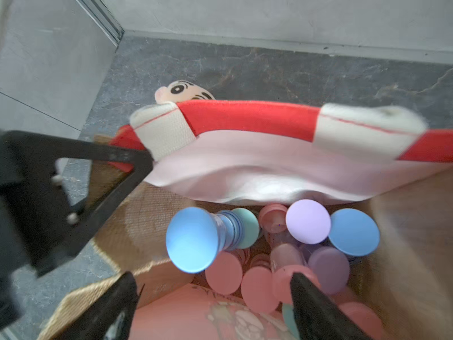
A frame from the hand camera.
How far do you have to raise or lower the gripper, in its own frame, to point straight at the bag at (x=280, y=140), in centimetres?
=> Up 4.6 cm.
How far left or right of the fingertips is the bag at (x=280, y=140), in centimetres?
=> Right 4.3 cm.
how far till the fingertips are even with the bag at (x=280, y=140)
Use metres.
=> 0.066 m.
